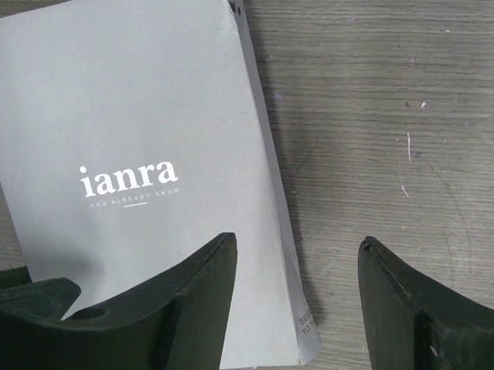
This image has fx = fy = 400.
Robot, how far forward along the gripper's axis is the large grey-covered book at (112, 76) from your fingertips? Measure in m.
0.102 meters
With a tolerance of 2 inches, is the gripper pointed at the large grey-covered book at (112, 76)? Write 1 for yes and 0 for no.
0
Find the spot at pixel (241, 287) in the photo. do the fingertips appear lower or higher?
higher
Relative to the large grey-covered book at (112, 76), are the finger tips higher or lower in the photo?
lower
